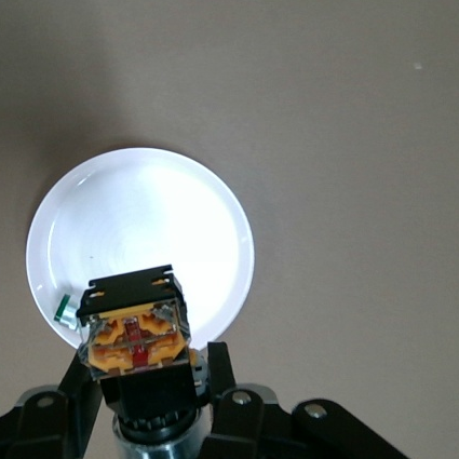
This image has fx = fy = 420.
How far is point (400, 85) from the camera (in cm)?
35.3
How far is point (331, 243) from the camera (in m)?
0.372
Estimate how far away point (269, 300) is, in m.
0.376
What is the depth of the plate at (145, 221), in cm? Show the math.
Physical span ≈ 18.5 cm
Edges: (26, 247), (253, 247)
Apparent span = 253 - 26 = 227 px
Distance from the camera = focal length * physical span / apparent span = 420 * 18.5 / 227 = 34.2 cm
